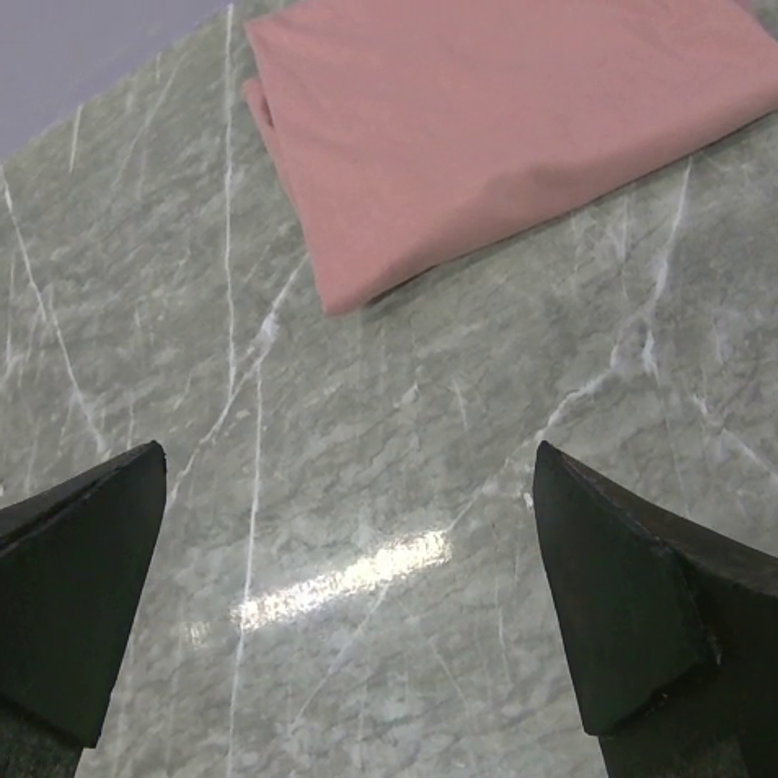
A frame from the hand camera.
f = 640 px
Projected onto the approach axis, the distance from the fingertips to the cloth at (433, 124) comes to 25 centimeters.
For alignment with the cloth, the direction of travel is right.
